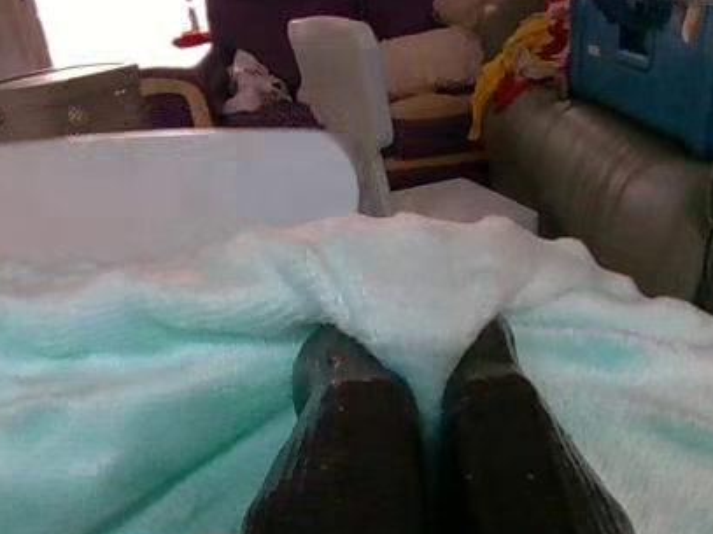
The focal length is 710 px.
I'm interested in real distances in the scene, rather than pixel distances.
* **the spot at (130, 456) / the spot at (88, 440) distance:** 0.007 m
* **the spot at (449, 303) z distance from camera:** 0.095 m
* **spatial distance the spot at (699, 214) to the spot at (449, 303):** 0.777 m
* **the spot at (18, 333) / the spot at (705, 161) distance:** 0.862 m
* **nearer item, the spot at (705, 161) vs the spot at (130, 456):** The spot at (130, 456)
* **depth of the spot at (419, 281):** 0.098 m
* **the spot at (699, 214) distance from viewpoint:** 0.780 m
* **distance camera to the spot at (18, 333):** 0.119 m
